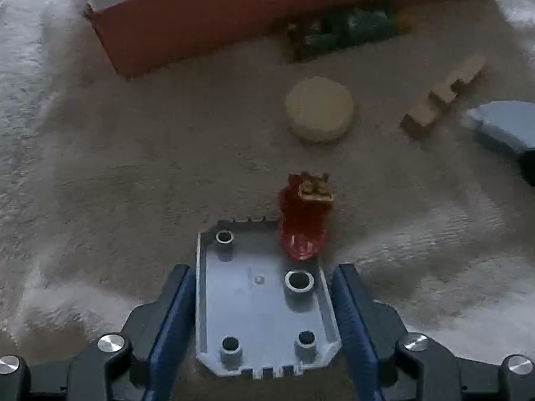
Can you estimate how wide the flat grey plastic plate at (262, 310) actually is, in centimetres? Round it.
about 4 centimetres
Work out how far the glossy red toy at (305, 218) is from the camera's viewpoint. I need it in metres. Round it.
about 0.13 metres
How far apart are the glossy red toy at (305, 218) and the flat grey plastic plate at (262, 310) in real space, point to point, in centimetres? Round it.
about 4 centimetres
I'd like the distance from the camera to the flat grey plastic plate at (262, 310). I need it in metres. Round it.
about 0.10 metres
